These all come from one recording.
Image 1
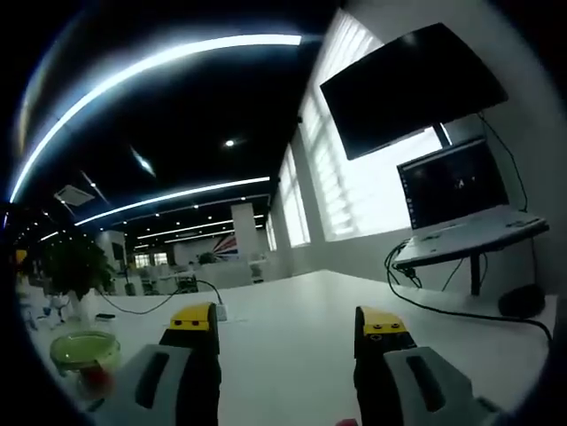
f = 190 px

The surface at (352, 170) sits 1.5 m from the camera.
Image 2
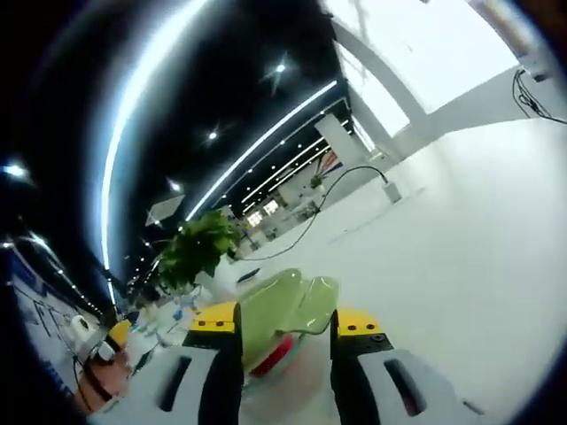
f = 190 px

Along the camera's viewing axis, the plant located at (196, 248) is 0.6 m out.
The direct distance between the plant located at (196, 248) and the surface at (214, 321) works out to 0.6 m.
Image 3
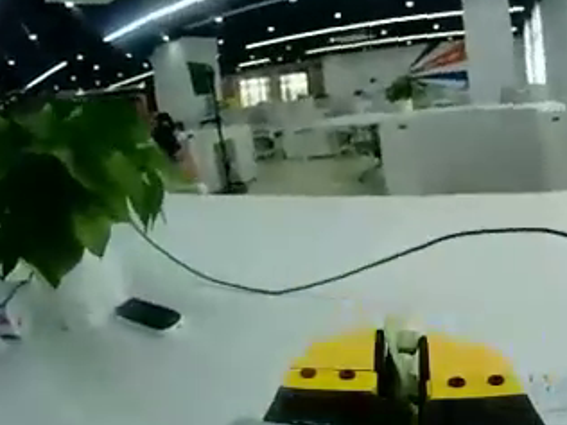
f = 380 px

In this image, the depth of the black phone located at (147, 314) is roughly 0.5 m.
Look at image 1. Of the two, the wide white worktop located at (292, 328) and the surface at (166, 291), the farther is the surface at (166, 291).
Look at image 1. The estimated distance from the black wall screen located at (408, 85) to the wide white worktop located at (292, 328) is 0.8 m.
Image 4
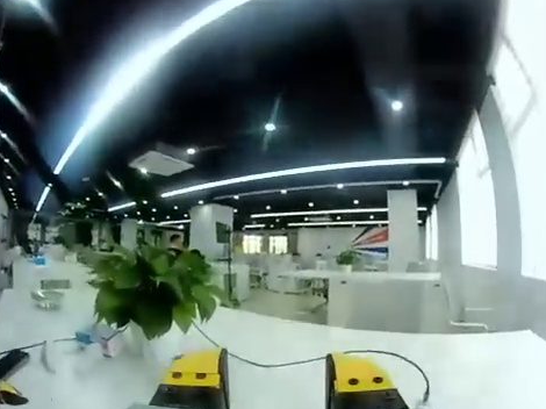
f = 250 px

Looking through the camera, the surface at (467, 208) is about 2.8 m away.
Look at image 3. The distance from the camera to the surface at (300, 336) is 0.4 m.
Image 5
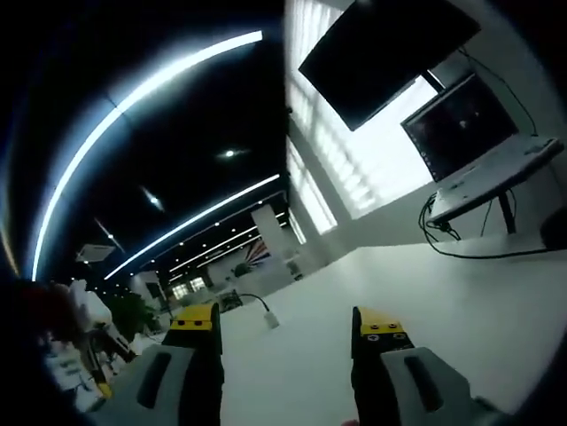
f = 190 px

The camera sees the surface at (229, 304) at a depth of 3.9 m.
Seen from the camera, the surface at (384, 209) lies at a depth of 1.4 m.
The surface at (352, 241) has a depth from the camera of 2.4 m.
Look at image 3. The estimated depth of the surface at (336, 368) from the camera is 0.1 m.
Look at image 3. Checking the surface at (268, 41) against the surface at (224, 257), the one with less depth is the surface at (224, 257).
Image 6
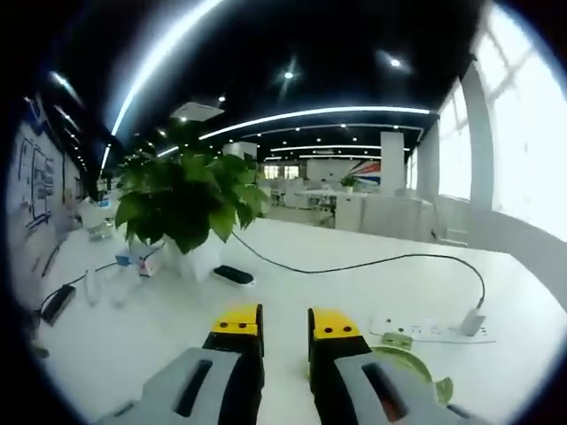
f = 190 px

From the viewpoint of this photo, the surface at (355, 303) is 0.4 m away.
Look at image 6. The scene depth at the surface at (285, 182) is 4.8 m.
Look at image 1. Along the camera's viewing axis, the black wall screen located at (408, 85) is 0.4 m out.
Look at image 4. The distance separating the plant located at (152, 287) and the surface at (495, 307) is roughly 2.6 m.
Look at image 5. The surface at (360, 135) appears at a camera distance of 1.3 m.
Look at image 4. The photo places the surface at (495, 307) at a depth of 1.4 m.
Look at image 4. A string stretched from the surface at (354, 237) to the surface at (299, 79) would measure 3.5 m.
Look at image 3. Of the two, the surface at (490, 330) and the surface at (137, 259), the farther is the surface at (137, 259).
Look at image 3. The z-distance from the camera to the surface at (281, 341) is 0.4 m.
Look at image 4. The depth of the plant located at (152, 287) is 0.5 m.
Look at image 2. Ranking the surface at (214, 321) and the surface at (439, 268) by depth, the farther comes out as the surface at (439, 268).
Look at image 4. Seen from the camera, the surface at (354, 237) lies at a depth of 4.8 m.
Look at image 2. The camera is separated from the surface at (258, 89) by 2.6 m.
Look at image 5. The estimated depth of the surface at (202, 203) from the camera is 3.8 m.
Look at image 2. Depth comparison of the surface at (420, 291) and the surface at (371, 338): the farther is the surface at (420, 291).
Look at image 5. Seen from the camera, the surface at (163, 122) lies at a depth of 1.7 m.
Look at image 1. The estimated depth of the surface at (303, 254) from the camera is 3.2 m.
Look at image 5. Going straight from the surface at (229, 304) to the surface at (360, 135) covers 4.3 m.
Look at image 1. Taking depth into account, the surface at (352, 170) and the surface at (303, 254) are 2.1 m apart.
